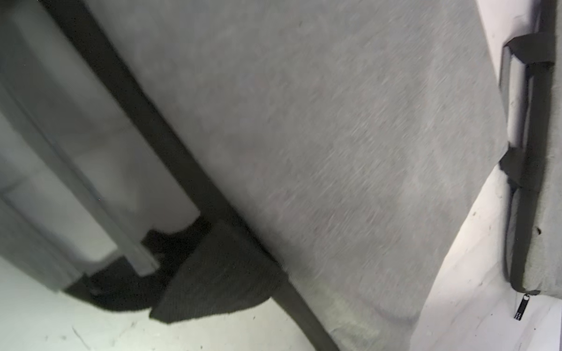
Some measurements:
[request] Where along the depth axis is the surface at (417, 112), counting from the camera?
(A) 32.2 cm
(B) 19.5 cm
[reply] B
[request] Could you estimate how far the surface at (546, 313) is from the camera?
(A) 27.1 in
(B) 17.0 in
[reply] B
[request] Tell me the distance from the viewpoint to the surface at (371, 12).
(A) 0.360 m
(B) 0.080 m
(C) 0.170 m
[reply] C
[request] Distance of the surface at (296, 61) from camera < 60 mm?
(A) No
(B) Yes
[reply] A
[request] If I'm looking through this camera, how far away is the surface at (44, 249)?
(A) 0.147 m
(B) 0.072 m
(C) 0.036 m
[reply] A
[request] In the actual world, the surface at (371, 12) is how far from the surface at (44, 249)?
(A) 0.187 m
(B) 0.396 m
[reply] A
